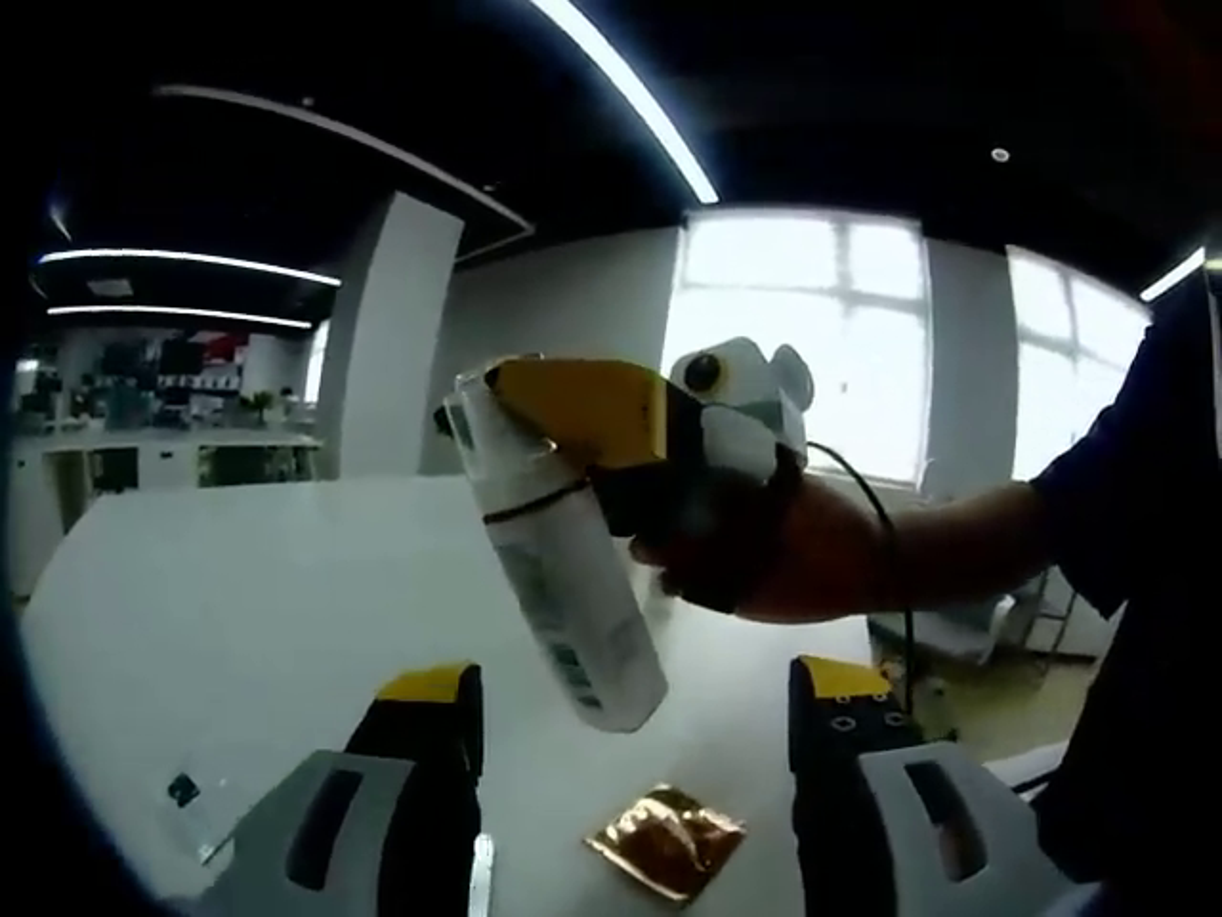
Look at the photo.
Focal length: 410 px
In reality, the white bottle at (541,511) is 3 cm wide.
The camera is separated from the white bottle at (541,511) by 10 cm.
